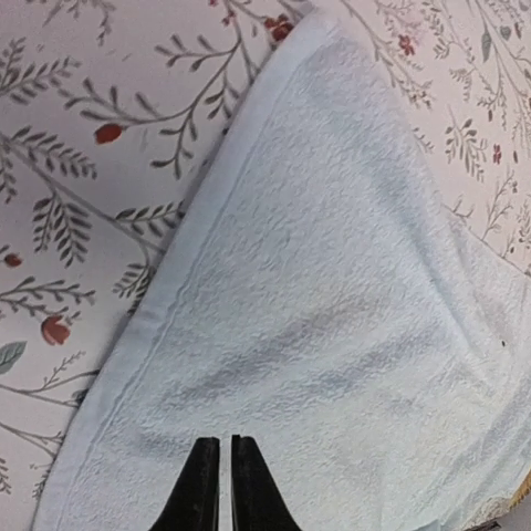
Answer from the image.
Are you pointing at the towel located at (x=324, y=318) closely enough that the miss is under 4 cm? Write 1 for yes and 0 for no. 0
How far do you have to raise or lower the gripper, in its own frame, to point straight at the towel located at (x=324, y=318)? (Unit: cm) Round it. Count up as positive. -2
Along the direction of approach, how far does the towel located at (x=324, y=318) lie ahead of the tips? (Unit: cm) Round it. 10
